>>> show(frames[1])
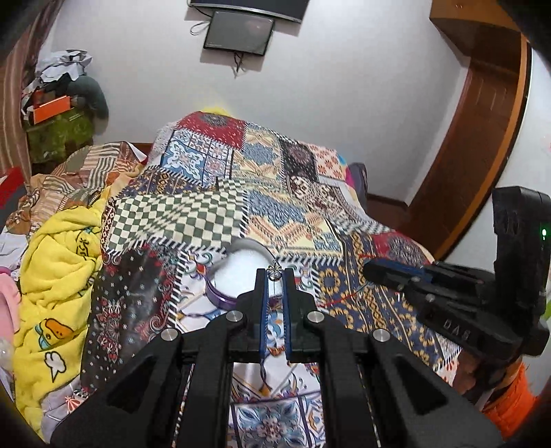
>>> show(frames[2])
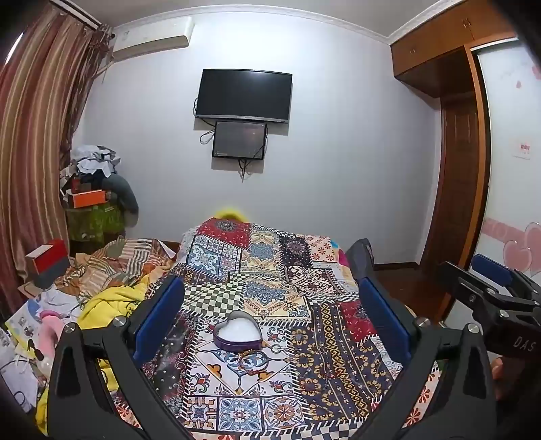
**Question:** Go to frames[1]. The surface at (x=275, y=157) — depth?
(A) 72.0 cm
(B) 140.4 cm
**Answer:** (A)

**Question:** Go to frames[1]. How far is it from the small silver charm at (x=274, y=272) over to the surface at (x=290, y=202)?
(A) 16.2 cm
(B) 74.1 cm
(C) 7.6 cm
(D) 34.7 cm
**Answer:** (D)

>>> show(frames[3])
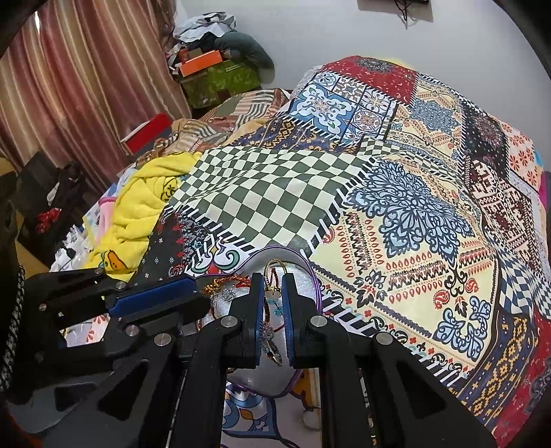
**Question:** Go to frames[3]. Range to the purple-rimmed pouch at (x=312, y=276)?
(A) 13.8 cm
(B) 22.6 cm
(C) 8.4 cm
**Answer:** (A)

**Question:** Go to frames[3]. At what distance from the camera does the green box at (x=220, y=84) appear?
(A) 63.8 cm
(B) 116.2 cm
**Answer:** (B)

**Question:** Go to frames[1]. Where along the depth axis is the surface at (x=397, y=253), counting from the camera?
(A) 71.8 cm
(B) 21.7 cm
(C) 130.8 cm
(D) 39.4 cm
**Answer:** (D)

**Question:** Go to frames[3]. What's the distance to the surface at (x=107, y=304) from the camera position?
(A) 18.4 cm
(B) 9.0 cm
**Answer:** (B)

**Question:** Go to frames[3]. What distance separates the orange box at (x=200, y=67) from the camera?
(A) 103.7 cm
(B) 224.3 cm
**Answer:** (A)

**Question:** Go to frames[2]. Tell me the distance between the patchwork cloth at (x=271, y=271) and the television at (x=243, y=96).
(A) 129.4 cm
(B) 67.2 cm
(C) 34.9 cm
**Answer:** (A)

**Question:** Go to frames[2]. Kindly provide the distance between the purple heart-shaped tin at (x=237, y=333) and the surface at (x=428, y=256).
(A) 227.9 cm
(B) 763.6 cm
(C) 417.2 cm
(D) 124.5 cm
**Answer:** (A)

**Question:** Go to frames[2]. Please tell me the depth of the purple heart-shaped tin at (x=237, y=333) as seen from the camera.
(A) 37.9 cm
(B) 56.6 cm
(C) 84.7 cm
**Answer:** (A)

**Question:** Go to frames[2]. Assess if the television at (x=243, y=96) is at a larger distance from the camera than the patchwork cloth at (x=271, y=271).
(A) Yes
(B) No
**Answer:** (A)

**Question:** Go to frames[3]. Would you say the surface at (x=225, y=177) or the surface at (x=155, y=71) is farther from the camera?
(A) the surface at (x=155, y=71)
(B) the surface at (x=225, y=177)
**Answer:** (A)

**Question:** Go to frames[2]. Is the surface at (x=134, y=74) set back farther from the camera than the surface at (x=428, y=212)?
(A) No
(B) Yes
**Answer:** (A)

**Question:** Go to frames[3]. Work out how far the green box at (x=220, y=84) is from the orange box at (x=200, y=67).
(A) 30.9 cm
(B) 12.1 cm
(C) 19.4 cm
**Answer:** (C)

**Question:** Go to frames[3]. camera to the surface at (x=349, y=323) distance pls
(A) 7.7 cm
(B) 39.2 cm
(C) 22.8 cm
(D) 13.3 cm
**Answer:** (D)

